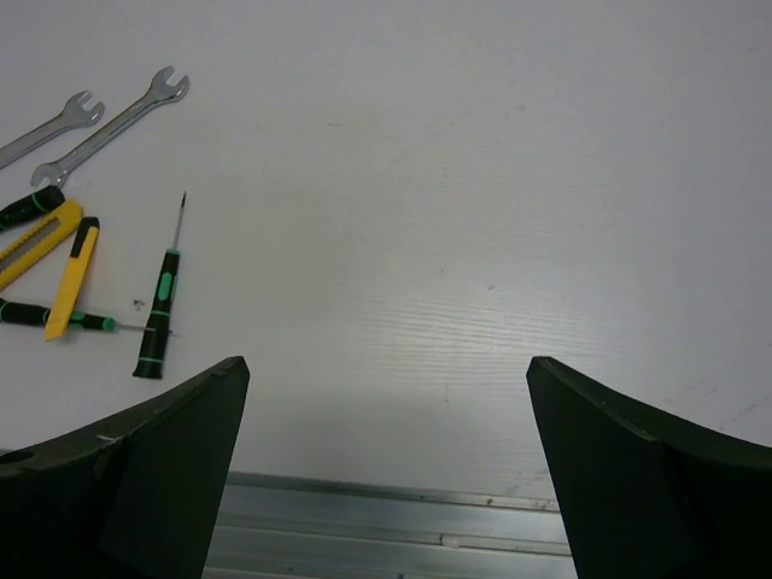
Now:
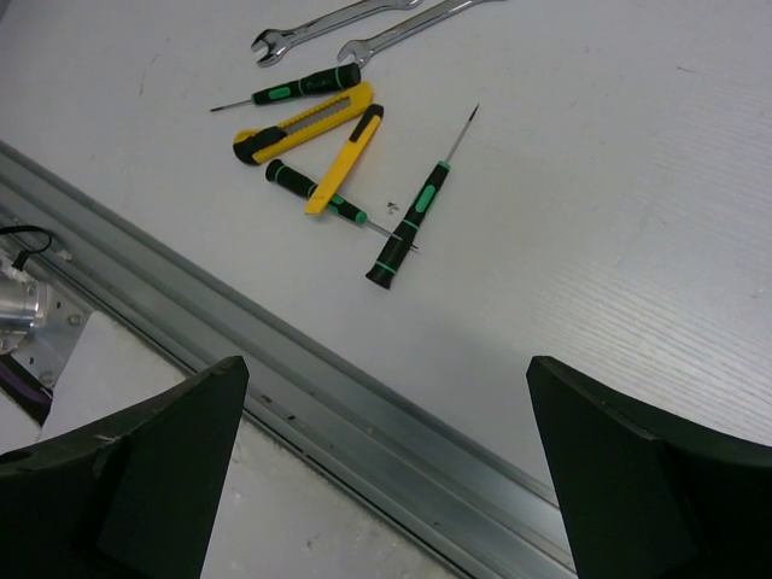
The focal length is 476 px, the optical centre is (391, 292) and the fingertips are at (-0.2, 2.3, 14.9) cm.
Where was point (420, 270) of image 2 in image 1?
[184, 350]
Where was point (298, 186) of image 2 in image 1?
[30, 317]
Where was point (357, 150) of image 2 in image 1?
[83, 263]
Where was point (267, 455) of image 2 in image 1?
out of view
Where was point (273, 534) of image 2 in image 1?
out of view
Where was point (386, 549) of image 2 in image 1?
out of view
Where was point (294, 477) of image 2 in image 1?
out of view
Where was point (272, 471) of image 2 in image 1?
out of view
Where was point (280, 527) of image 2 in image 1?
out of view
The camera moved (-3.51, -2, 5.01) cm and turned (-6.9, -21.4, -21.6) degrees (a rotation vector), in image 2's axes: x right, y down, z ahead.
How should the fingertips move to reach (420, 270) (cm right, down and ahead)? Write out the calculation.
Match in image 1: (184, 350)
Lens distortion: small
Without the rotation = (184, 350) rotated by (6.9, 21.4, 21.6) degrees = (374, 249)
Shift in x = 374 - 420 = -46 px
Pixels from centre = 374 - 391 = -17 px
Depth = (focal length * move right - pixels from centre * move ahead) / shift = (476 * (-3.51) - (-17) * 5.01) / (-46) = (-1670.76 - (-85.17)) / (-46) = -1585.59 / (-46) = 34.5 cm
Right of the camera = (x - centre x) * depth / focal length = (420 - 391) * 34.5 / 476 = 2.1 cm
Down from the camera = (y - centre y) * depth / focal length = (270 - 292) * 34.5 / 476 = -1.6 cm
From the fingertips = (right, down, depth) - fingertips = (2.1, -1.6, 34.5) - (-0.2, 2.3, 14.9) = (2.3, -3.9, 19.6) cm
Would closing now pinch that exact spot? no
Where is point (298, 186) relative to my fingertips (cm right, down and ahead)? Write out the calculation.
Match in image 1: (30, 317)
Lens distortion: small, but the shift is too small to rely on once the turn is undone
Depth by eye: about 36.4 cm
Right of the camera = (x - centre x) * depth / focal length = (298 - 391) * 36.4 / 476 = -7.1 cm
Down from the camera = (y - centre y) * depth / focal length = (186 - 292) * 36.4 / 476 = -8.1 cm
From the fingertips = (right, down, depth) - fingertips = (-7.1, -8.1, 36.4) - (-0.2, 2.3, 14.9) = (-6.9, -10.4, 21.5) cm
Would closing now pinch that exact spot? no
